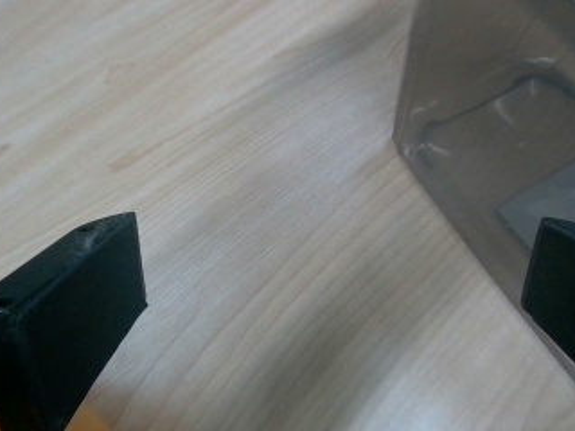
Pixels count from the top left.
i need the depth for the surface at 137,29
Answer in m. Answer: The estimated depth of the surface at 137,29 from the camera is 0.255 meters.
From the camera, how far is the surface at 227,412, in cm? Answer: Seen from the camera, the surface at 227,412 lies at a depth of 16.4 centimeters.
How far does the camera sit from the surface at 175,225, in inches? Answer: The range from the camera to the surface at 175,225 is 7.8 inches.
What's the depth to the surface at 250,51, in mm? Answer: Seen from the camera, the surface at 250,51 lies at a depth of 244 millimeters.
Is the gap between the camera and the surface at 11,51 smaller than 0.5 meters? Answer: yes
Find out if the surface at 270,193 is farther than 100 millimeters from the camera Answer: yes
